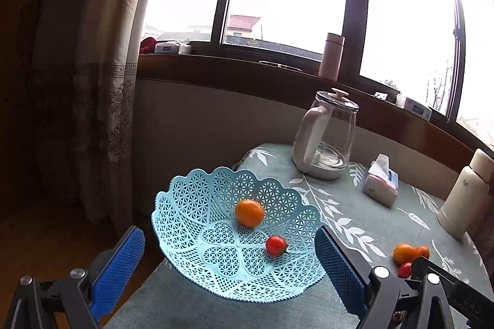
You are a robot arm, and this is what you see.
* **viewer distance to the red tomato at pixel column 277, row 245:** 250 mm.
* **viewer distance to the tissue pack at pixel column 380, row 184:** 404 mm.
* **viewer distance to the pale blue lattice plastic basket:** 242 mm.
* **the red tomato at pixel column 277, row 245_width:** 27 mm.
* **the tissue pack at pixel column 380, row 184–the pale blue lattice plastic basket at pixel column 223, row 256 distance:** 404 mm.
